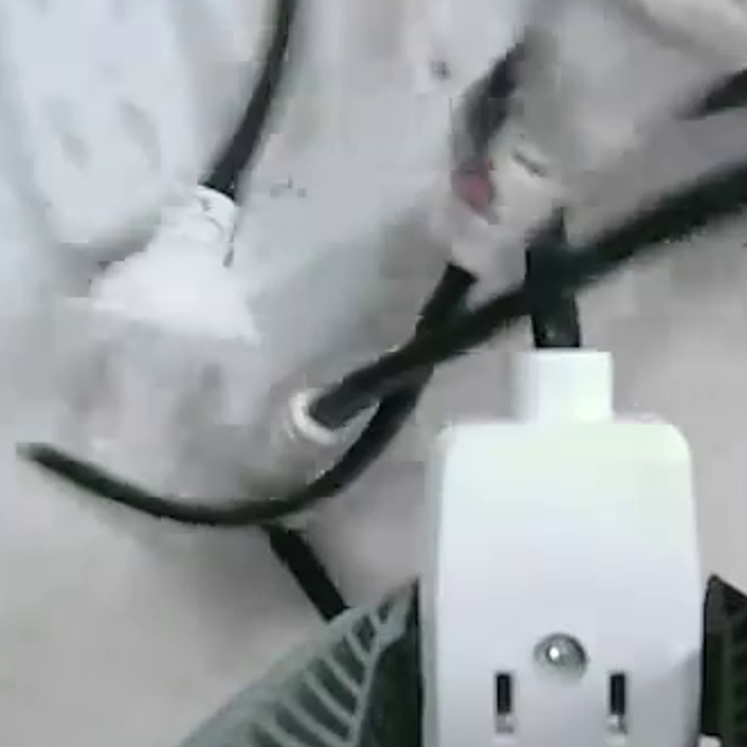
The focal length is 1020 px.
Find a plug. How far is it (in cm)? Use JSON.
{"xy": [561, 571], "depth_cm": 11.1}
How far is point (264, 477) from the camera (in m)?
0.204
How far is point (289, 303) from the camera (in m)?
0.198
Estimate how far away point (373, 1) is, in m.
0.189
